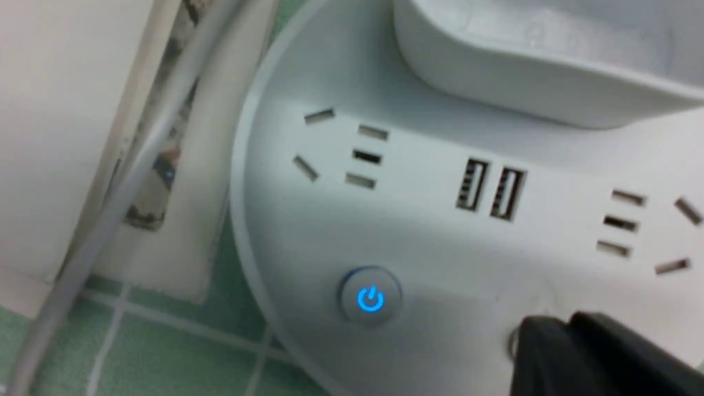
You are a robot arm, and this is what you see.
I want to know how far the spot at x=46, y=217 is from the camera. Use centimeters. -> About 15.9 cm
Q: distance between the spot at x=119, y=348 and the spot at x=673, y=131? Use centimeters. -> About 16.8 cm
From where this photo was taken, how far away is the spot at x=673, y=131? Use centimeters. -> About 15.3 cm
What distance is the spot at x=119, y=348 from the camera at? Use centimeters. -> About 19.7 cm
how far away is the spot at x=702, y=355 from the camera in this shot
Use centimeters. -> About 15.9 cm
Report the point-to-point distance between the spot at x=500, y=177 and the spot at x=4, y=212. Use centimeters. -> About 12.6 cm
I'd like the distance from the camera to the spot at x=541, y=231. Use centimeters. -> About 15.6 cm
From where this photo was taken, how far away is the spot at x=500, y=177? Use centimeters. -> About 15.7 cm
